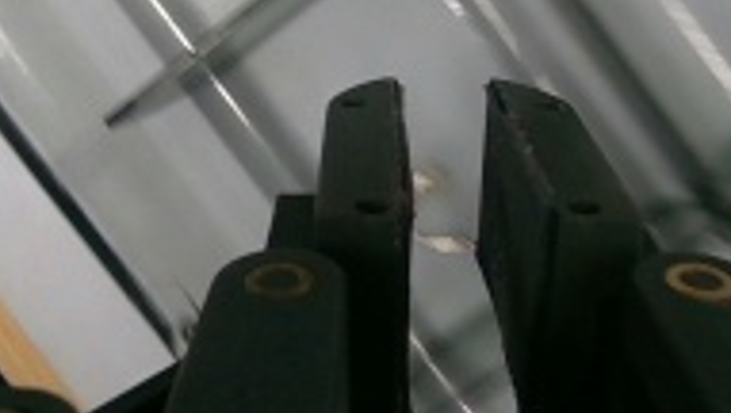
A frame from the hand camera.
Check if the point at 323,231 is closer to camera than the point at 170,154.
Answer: yes
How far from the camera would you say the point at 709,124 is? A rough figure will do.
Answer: 5 inches
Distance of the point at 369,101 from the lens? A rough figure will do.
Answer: 4 inches
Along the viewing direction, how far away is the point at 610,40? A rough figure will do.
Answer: 5 inches
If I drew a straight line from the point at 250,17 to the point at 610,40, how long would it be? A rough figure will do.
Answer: 2 inches
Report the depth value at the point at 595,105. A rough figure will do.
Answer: 5 inches
